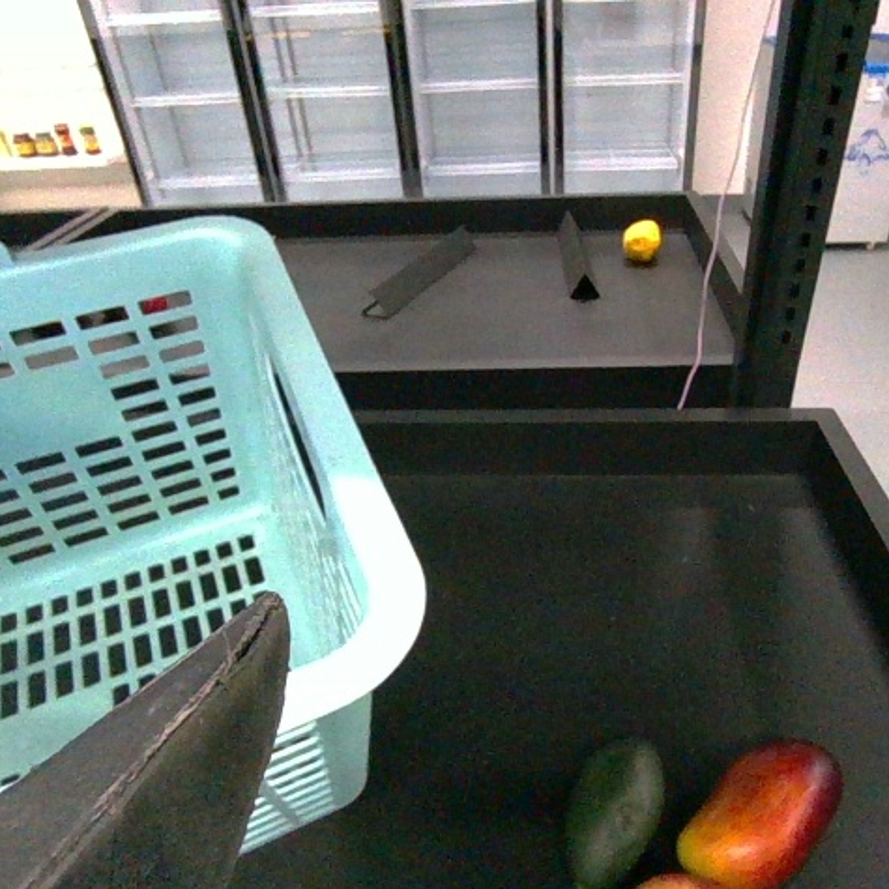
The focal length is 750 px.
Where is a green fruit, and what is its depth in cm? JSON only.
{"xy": [614, 809], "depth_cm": 44.8}
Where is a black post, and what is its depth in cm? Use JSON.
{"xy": [822, 32], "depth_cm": 59.9}
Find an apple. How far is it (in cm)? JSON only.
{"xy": [751, 837], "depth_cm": 43.0}
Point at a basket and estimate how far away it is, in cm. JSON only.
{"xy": [152, 459], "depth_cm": 42.8}
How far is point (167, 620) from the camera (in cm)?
42.7
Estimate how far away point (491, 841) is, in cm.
46.9
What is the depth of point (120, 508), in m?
0.445
